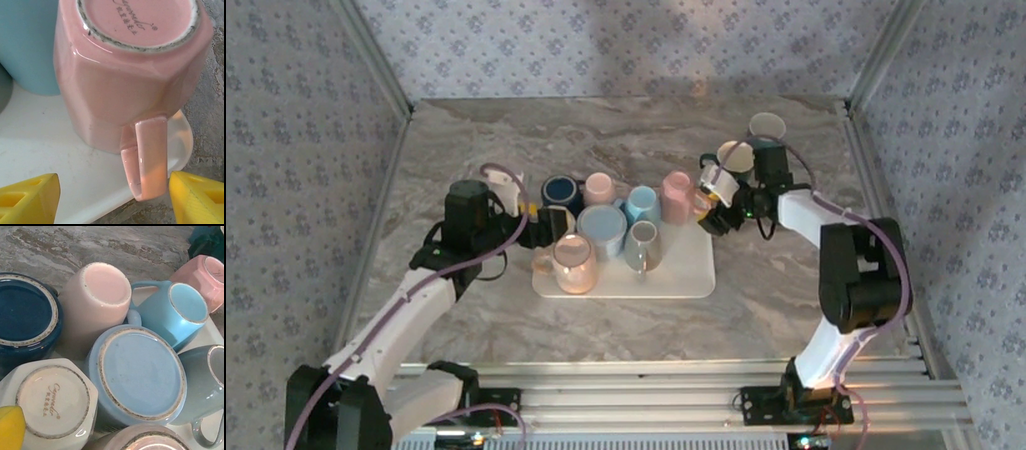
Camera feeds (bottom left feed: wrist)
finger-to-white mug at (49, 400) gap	0.075 metres
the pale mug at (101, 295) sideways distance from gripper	left 0.022 metres
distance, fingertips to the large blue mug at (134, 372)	0.126 metres
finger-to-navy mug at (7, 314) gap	0.146 metres
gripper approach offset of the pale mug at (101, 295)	0.144 metres
